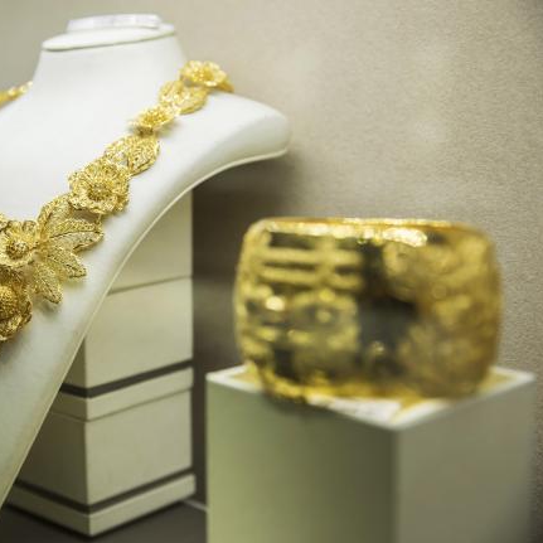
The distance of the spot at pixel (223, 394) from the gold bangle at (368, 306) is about 63 millimetres.
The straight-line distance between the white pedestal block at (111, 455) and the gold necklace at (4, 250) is 107 millimetres.
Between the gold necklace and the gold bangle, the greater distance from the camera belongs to the gold necklace.
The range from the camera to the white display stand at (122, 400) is 557 millimetres.
